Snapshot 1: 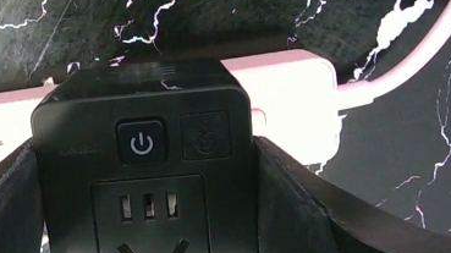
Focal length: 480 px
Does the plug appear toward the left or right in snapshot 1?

left

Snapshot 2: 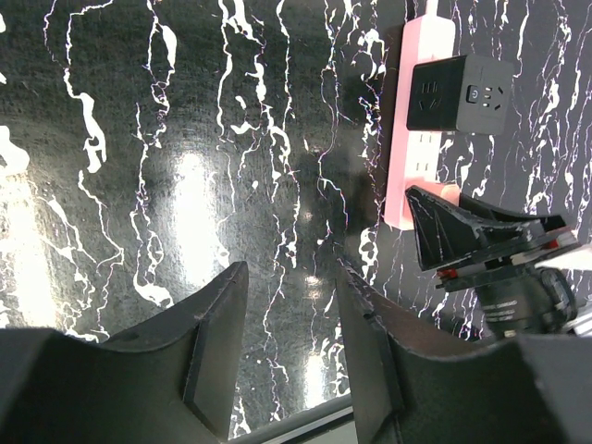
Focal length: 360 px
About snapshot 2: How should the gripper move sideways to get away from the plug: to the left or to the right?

left

